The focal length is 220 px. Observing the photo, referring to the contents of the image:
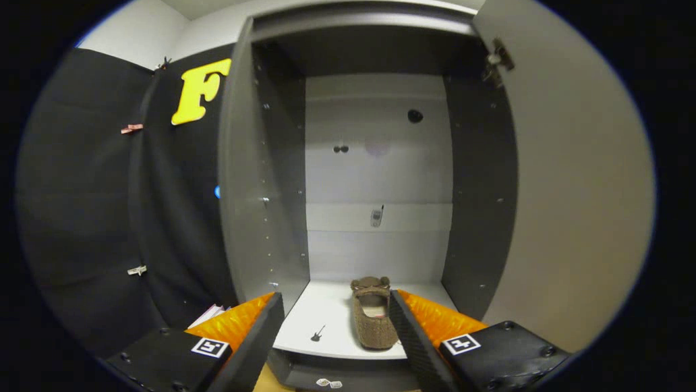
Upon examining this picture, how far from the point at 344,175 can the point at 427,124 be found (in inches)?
9.94

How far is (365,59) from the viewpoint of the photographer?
40.3 cm

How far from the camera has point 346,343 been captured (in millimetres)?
274

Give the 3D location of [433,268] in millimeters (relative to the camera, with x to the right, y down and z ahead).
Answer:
(227, 219, 513)

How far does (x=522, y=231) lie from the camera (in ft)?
0.742

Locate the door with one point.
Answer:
(568, 206)

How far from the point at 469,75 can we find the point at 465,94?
53 mm

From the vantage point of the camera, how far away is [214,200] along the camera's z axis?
651 mm

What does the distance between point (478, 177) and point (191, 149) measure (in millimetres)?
880

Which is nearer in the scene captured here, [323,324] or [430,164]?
[323,324]

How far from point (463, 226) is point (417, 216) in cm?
12.4

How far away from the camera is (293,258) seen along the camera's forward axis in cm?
43.2

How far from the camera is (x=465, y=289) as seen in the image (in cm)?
35.8

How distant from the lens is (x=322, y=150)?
515 millimetres

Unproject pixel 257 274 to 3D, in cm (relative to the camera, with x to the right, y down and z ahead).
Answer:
(-13.9, 14.1, 29.8)

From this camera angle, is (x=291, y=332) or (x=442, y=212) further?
(x=442, y=212)

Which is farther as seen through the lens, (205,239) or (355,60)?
(205,239)

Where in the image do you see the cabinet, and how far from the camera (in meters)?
(332, 328), 0.317 meters

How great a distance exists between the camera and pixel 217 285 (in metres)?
0.659
